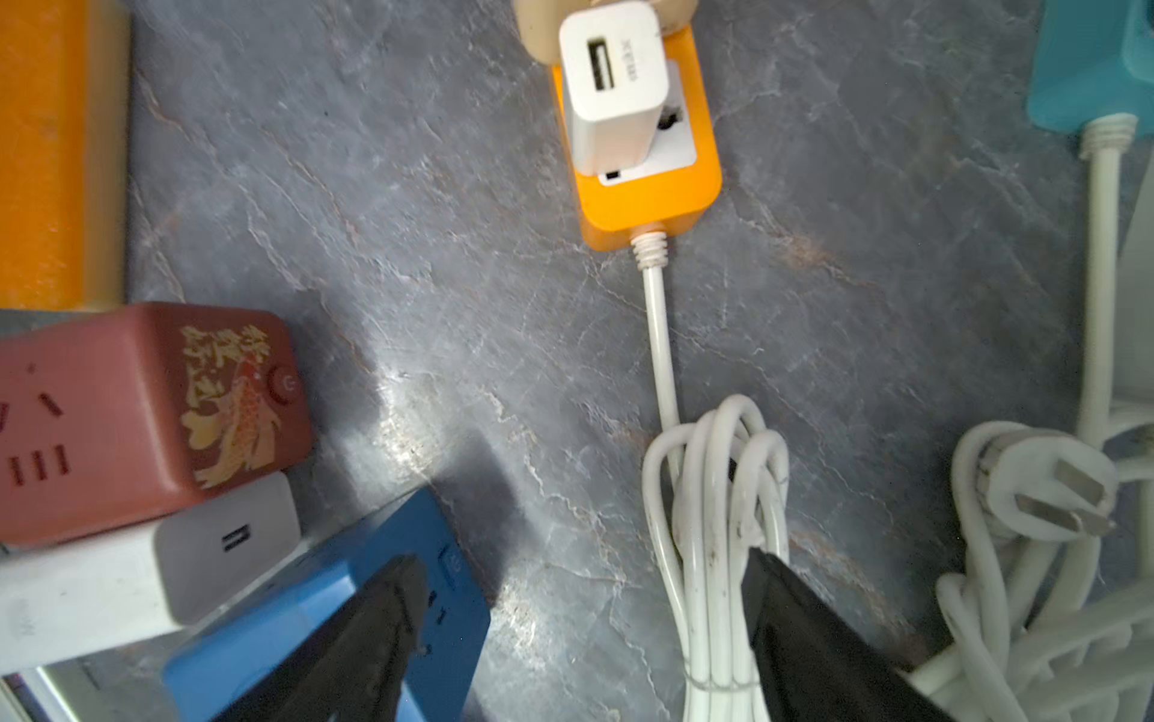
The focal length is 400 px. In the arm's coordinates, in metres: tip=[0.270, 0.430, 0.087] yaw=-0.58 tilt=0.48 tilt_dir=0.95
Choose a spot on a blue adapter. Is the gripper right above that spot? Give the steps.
Blue adapter: pixel (274, 636)
Going straight down, the gripper lands at: (575, 490)
Gap right in the picture ≈ -0.082 m
Gap up in the picture ≈ -0.021 m
Picture right, in the arm's axes = (cos(yaw), sin(yaw)) = (cos(-0.58), sin(-0.58)) = (0.836, -0.548)
Picture up, in the arm's axes = (-sin(yaw), cos(yaw)) = (0.548, 0.836)
Move = gap right · picture right + gap up · picture up = -0.082 · (0.836, -0.548) + (-0.021) · (0.548, 0.836) = (-0.080, 0.027) m
New position = tip + move = (0.270, 0.430) + (-0.080, 0.027) = (0.190, 0.457) m
Length of the move = √((-0.080)² + 0.027²) = 0.084 m
Lined up (within 0.02 m)? 0.084 ≥ 0.02, so no
